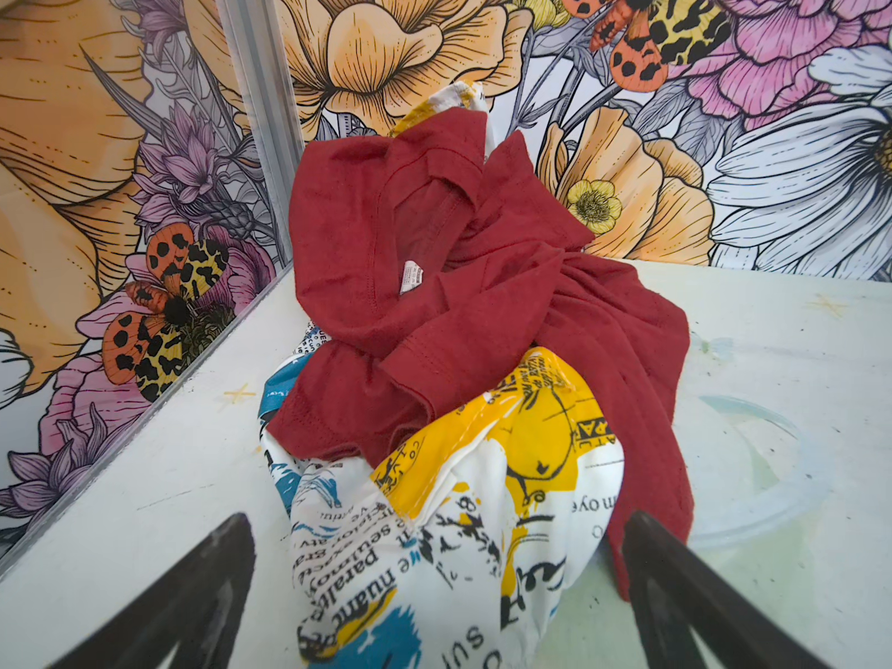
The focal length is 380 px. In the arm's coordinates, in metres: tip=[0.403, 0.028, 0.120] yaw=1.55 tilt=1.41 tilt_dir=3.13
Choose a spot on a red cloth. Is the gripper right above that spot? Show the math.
Red cloth: at (406, 198)
Going straight down, the gripper lands at: (440, 600)
Error right in the picture ≈ -0.026 m
Error up in the picture ≈ 0.249 m
Picture right, in the arm's axes = (cos(yaw), sin(yaw)) = (cos(1.55), sin(1.55)) = (0.021, 1.000)
Picture up, in the arm's axes = (-sin(yaw), cos(yaw)) = (-1.000, 0.021)
Move = error right × picture right + error up × picture up = -0.026 × (0.021, 1.000) + 0.249 × (-1.000, 0.021) = (-0.250, -0.021) m
Target = tip + move = (0.403, 0.028) + (-0.250, -0.021) = (0.153, 0.007) m
Distance to move = √((-0.250)² + (-0.021)²) = 0.251 m
Lined up (within 0.02 m)? 0.251 ≥ 0.02, so no
